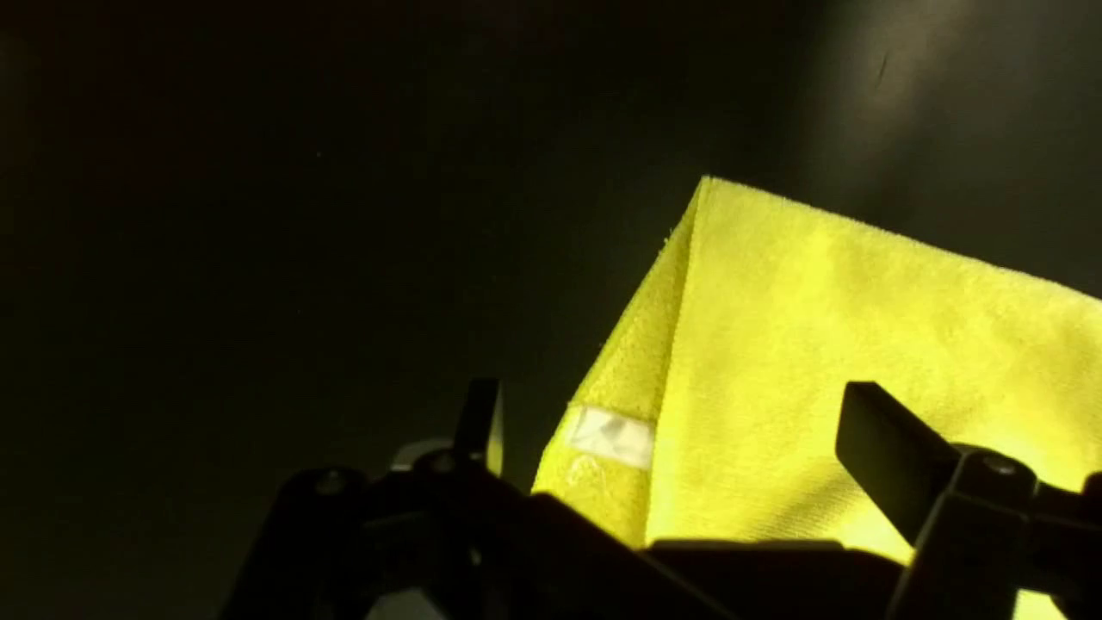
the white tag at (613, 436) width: 0.02 m.
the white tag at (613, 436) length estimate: 0.04 m.
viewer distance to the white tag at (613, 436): 0.27 m.
